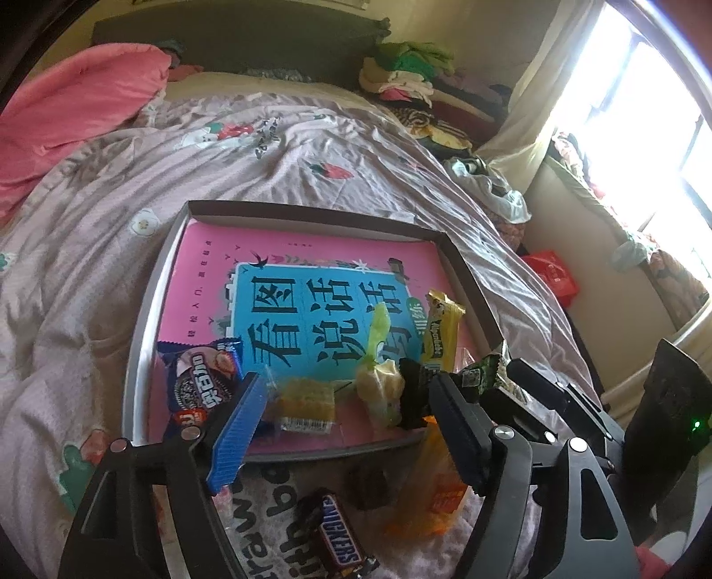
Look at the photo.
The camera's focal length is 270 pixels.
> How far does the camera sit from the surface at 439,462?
About 136 mm.
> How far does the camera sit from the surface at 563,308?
About 1174 mm.
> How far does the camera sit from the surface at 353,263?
About 277 mm.
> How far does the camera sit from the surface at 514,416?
About 125 mm.
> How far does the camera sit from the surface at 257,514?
About 121 mm.
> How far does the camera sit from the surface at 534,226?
About 1397 mm.
